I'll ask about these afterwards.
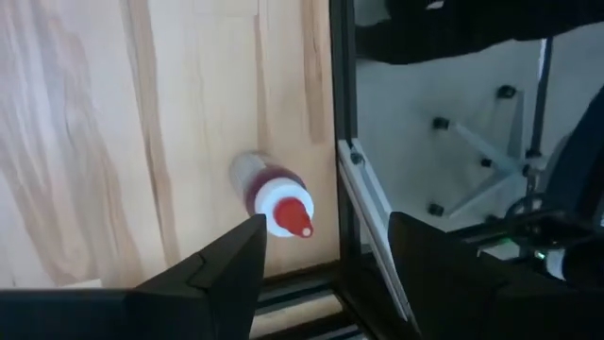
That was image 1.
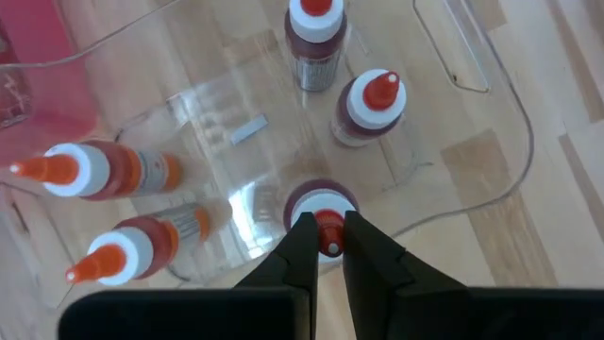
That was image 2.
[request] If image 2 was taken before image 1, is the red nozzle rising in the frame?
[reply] no
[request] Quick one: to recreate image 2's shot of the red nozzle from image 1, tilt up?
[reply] no
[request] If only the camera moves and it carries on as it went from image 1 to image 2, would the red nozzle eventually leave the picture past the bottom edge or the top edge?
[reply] the top edge
